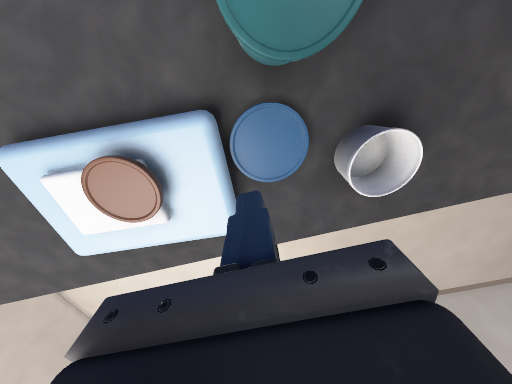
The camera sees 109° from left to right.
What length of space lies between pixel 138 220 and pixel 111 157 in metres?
0.091

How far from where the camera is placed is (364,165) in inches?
11.29

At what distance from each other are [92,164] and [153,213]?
0.291 ft

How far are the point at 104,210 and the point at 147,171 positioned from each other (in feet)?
0.297

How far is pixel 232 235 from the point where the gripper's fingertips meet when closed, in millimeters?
52

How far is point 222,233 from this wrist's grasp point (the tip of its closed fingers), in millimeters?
168

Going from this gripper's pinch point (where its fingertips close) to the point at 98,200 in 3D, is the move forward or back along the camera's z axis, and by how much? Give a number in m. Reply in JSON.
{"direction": "forward", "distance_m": 0.087}

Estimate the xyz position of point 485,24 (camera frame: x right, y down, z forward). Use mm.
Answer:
(267, -195, 211)

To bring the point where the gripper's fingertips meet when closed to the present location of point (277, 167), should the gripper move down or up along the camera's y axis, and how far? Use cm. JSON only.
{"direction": "up", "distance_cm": 4.6}

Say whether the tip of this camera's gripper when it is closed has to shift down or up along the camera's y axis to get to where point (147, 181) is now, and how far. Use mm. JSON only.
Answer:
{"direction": "up", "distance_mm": 22}

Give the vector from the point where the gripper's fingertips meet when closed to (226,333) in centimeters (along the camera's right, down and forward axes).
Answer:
(-0.4, 3.2, -10.2)

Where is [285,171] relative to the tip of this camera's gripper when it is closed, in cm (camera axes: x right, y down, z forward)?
(5.0, -4.0, 12.8)

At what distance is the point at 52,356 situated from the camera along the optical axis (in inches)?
57.90

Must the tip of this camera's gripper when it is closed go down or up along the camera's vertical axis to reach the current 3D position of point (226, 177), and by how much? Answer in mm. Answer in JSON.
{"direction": "up", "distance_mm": 29}

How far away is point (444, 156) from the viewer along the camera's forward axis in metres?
0.286

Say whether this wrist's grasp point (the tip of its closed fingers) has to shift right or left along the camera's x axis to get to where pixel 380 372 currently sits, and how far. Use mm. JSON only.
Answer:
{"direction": "right", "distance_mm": 29}

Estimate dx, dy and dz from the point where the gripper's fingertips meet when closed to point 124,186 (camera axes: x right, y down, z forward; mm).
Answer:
(-164, -15, 78)

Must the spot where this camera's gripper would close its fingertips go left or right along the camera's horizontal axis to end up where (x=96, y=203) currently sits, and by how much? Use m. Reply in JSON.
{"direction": "left", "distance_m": 0.208}

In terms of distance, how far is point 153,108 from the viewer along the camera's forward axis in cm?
24.2

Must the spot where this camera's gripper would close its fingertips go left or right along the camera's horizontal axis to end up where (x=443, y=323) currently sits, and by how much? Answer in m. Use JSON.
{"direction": "right", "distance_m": 0.045}
